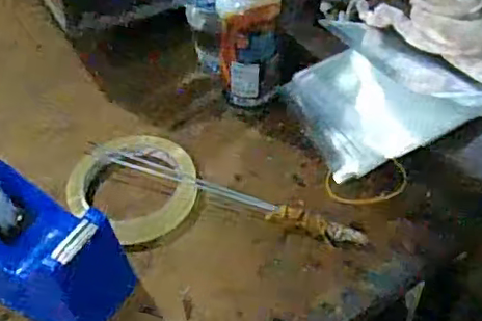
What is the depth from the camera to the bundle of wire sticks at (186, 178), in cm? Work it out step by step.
Opposite edges: (66, 191), (366, 242)
Real size across the view ≈ 23.5 cm
Size in the image = √((366 - 66)² + (242 - 191)²) = 304 px
Focal length ≈ 620 px
Depth = focal length · real size / size in the image = 620 · 23.5 / 304 = 47.9 cm
